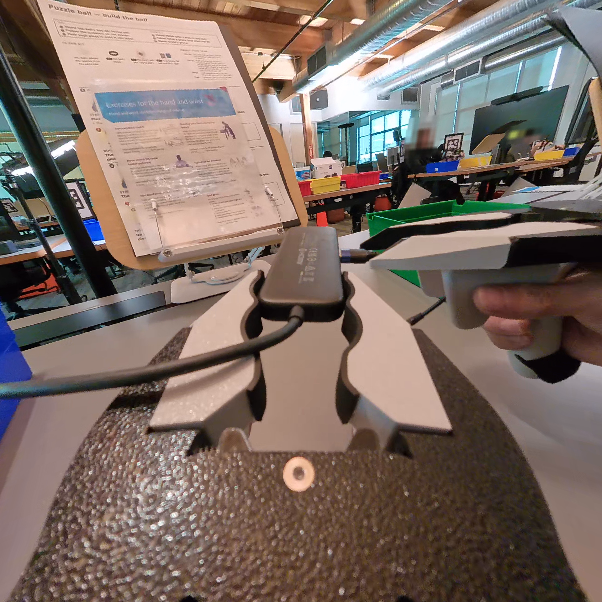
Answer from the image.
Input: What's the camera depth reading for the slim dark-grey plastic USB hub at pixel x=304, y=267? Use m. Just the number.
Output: 0.14
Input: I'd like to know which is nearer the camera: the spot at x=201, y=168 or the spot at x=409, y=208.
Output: spot at x=201, y=168
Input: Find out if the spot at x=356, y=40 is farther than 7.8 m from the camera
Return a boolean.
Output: false
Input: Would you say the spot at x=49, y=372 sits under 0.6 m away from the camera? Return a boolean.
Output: true
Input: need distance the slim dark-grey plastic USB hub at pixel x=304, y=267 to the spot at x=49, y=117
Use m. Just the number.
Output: 7.33
